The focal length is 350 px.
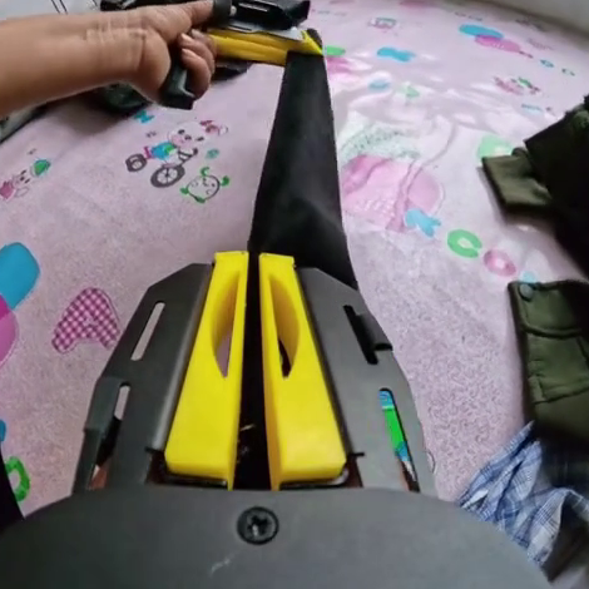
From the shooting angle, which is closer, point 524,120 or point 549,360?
point 549,360

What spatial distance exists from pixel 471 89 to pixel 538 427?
58.9cm

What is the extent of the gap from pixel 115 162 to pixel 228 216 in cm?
24.7

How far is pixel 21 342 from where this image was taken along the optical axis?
1.035ft

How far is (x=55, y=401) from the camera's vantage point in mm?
281

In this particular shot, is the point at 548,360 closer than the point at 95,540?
No

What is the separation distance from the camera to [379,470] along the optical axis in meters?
0.063

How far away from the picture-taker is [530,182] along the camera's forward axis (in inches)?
15.22

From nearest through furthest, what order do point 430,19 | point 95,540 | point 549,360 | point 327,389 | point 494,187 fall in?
point 95,540
point 327,389
point 549,360
point 494,187
point 430,19

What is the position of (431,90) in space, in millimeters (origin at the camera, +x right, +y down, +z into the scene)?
(260, -355, 546)

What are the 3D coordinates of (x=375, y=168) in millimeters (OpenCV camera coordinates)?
(108, -160, 434)

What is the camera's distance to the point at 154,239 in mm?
386

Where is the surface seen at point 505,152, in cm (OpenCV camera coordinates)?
(31.9, -19.7, 44.7)

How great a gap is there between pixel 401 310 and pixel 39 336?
379 mm

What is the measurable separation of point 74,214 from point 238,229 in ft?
0.822

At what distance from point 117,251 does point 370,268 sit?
289 millimetres

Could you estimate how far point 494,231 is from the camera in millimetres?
373

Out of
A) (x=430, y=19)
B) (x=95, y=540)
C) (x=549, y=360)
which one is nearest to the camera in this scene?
(x=95, y=540)

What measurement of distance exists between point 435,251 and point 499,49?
72.7 centimetres

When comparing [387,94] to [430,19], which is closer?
[387,94]

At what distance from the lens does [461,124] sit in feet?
1.599

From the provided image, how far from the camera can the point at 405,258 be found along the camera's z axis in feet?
1.176

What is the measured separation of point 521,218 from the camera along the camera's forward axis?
38.0 cm
